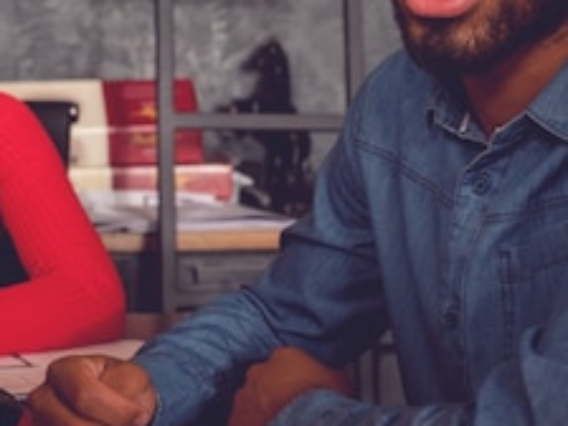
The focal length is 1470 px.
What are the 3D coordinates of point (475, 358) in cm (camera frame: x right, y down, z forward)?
(17, 13, 127)

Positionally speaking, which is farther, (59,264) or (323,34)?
(323,34)

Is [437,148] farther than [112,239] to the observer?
No

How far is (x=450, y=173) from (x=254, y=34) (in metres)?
2.30

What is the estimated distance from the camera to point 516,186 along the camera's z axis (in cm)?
123

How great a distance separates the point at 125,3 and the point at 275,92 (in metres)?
0.41

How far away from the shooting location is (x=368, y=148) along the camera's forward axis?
1.45 meters

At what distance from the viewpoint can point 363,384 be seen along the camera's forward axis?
2970mm

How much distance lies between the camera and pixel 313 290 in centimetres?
153

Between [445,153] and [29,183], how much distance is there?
35.3 inches

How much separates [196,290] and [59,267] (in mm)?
1009

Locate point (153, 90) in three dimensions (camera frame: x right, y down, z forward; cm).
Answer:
(-29, -27, 330)

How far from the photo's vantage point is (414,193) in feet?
4.55

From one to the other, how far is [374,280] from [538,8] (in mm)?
367

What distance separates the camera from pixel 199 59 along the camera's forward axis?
141 inches

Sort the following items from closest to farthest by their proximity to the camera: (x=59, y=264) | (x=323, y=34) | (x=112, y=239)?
(x=59, y=264) < (x=112, y=239) < (x=323, y=34)

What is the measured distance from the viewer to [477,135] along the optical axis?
4.44 feet

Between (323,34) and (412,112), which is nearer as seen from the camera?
(412,112)

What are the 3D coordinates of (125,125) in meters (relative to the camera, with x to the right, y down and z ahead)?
(-0.34, -0.19, 3.25)

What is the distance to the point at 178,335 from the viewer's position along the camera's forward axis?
144 cm

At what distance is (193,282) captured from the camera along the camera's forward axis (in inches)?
116

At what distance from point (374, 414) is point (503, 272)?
0.71 feet

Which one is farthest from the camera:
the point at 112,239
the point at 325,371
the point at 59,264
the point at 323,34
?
the point at 323,34
